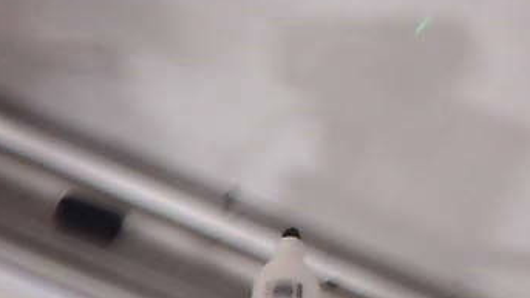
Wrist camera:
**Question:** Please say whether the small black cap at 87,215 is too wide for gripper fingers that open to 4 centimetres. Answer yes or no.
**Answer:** no

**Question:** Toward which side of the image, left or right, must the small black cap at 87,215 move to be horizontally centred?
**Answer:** right

